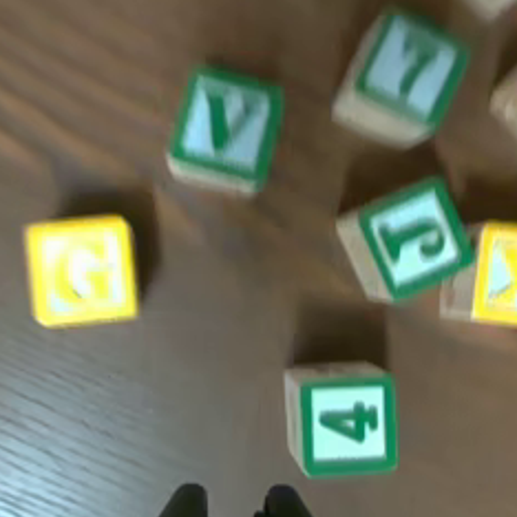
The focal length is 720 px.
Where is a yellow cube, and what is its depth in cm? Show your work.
Position in the image: (78, 248)
Edges: (77, 220), (87, 324)
Span in the image = sqrt((87 - 77)^2 + (324 - 220)^2) = 104 px
Real span: about 3.1 cm
Depth = focal length * real span / span in the image = 720 * 3.1 / 104 = 21.5 cm
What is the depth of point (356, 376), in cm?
22.5
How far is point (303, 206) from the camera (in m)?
0.253
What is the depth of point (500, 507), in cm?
25.9
